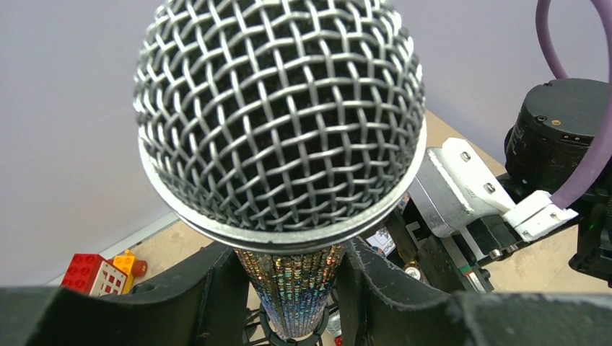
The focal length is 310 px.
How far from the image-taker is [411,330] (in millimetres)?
41

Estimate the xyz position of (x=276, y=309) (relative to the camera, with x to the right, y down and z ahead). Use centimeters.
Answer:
(-1.5, 5.6, 13.0)

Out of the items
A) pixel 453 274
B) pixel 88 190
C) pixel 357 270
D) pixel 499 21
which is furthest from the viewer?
pixel 499 21

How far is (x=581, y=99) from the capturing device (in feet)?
0.575

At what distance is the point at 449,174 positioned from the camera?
0.147 metres

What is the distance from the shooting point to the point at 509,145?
0.203m

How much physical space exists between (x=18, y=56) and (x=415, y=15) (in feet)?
2.343

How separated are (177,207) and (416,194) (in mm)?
128

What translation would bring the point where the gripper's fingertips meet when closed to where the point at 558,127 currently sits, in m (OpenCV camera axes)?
(0.143, -0.050, 0.019)

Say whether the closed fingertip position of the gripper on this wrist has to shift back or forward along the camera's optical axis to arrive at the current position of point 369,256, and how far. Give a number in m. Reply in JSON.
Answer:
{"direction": "back", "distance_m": 0.051}

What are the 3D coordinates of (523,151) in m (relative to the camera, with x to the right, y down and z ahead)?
(0.131, -0.015, 0.189)

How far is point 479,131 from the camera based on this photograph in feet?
2.447

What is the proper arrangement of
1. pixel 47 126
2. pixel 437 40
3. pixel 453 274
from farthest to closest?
pixel 437 40 → pixel 47 126 → pixel 453 274

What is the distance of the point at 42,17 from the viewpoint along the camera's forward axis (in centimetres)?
30.7

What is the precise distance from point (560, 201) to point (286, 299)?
0.116 m

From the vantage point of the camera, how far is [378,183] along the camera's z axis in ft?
0.197

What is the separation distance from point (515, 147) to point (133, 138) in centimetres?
47.4

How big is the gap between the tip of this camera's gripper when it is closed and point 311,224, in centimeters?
8.9

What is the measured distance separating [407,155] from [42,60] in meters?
0.422

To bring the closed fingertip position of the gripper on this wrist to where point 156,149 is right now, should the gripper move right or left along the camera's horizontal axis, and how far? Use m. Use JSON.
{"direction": "left", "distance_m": 0.021}

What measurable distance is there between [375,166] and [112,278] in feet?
1.704

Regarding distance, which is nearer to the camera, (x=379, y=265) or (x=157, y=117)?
(x=157, y=117)

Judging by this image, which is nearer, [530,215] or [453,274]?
[530,215]

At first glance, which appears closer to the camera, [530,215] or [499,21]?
[530,215]

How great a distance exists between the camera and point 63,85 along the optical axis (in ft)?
1.162

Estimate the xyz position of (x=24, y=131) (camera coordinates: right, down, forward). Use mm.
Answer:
(-335, -52, 359)

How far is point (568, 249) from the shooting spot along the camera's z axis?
0.601 metres
